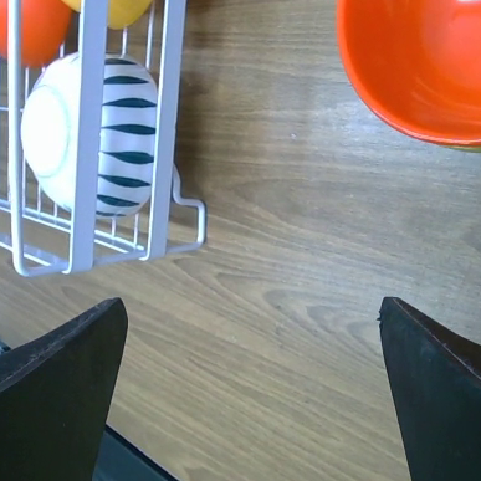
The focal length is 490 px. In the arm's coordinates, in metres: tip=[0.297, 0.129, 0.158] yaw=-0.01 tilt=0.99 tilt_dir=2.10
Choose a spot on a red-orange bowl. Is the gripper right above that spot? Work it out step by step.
Red-orange bowl: pixel (475, 44)
Going straight down, the gripper lands at: (423, 266)
Error right in the picture ≈ 0.040 m
Error up in the picture ≈ 0.093 m
Picture right, in the arm's axes = (cos(yaw), sin(yaw)) = (cos(-0.01), sin(-0.01)) = (1.000, -0.010)
Picture up, in the arm's axes = (-sin(yaw), cos(yaw)) = (0.010, 1.000)
Move = error right · picture right + error up · picture up = 0.040 · (1.000, -0.010) + 0.093 · (0.010, 1.000) = (0.041, 0.093) m
Goal = tip + move = (0.297, 0.129) + (0.041, 0.093) = (0.338, 0.222) m
Distance to move = √(0.041² + 0.093²) = 0.102 m
Lined up (within 0.02 m)? 0.102 ≥ 0.02, so no
